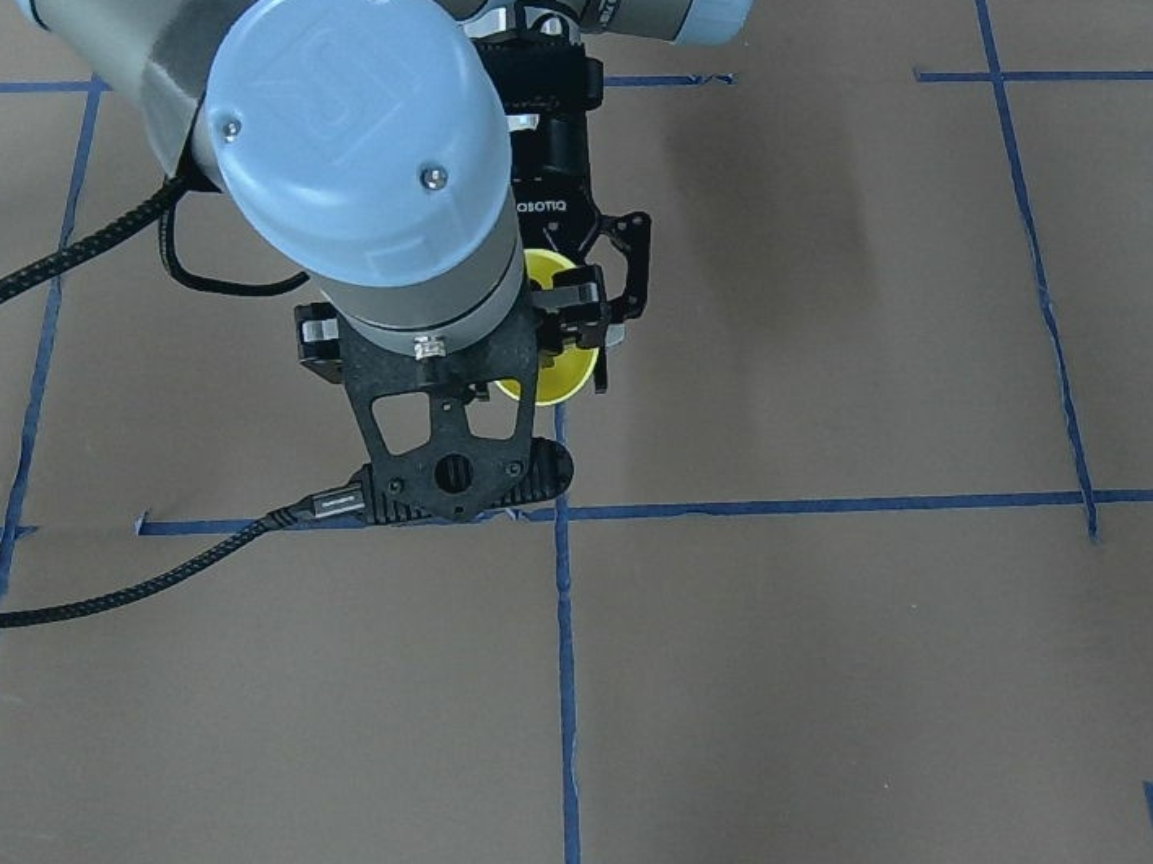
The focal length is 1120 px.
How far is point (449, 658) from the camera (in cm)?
78.7
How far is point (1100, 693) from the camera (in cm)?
79.7
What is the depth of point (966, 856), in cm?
75.2
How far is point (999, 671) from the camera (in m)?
0.805
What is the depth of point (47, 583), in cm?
79.7
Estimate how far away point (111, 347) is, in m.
0.876
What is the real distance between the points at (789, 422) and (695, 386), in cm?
7.9
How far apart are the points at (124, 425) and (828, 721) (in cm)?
56.4
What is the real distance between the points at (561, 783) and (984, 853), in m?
0.287
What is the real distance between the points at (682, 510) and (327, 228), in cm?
58.0
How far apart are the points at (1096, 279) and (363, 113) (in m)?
0.789
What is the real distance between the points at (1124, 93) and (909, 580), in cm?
51.2
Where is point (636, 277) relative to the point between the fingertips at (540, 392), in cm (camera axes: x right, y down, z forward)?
5.6, -6.7, 0.2
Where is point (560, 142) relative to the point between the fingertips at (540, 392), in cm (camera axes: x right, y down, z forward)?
1.2, -14.4, -0.6
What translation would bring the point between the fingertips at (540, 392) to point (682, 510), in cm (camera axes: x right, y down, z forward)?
8.9, 9.0, 19.1
